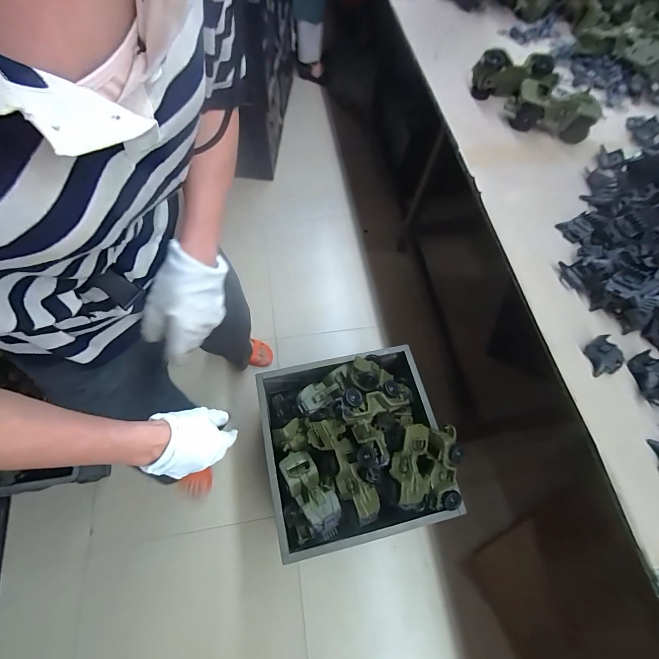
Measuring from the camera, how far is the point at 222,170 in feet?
1.316

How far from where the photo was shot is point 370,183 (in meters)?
1.598

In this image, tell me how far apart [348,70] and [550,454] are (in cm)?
201.5

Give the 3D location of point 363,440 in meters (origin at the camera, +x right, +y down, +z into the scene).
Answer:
(0.080, 0.264, 0.775)

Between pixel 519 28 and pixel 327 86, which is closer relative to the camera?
pixel 519 28

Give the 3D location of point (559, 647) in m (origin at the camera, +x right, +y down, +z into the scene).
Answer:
(0.621, 0.857, 0.880)

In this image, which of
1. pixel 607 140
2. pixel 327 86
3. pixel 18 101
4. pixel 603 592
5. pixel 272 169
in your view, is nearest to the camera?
pixel 18 101

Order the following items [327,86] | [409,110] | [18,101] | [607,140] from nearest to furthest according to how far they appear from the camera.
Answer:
[18,101], [607,140], [409,110], [327,86]

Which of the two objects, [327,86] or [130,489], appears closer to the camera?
[130,489]

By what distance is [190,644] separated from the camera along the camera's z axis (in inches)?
33.83

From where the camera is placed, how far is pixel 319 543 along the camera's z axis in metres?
0.721

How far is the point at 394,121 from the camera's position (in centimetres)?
138.3

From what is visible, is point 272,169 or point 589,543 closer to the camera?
point 589,543

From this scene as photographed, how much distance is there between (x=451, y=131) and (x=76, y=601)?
152.5 cm

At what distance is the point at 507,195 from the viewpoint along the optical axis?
2.158 ft

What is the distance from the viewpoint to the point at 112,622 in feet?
2.883

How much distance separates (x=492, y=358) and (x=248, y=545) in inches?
38.92

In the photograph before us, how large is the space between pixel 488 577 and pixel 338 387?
74.3cm

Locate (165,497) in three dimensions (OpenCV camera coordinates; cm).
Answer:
(-51.0, 52.0, 101.3)

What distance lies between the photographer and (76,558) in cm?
93.0

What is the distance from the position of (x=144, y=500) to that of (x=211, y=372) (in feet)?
1.440

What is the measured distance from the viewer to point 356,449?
2.571 ft

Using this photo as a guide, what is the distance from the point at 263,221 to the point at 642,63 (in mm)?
1245
